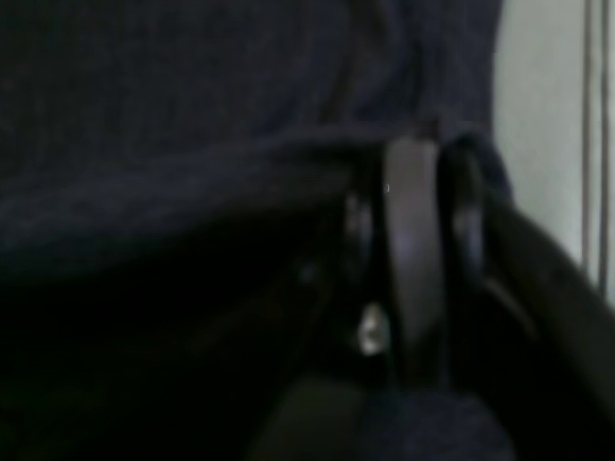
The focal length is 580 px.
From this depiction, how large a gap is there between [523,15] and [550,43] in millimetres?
13

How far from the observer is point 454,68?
0.534ft

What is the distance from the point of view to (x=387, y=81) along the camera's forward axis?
16.1 centimetres

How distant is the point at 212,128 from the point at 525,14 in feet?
0.335

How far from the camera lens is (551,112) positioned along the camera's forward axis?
173 mm

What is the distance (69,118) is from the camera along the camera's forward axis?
17.6 centimetres

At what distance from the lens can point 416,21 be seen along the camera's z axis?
0.163 meters

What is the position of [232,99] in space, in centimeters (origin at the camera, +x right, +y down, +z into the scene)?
(-1.9, -3.7, 17.0)

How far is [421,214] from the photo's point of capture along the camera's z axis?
9.7cm

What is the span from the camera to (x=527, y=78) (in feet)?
0.572

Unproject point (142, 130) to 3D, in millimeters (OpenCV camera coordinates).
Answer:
(-43, -27, 173)

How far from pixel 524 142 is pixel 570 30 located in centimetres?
4.0

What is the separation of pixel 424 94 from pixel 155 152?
0.076m

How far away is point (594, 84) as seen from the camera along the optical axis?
0.171 meters

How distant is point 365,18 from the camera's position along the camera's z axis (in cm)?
16.4

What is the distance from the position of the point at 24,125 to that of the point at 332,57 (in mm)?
85

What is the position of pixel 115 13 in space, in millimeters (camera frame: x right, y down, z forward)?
(-51, -60, 176)
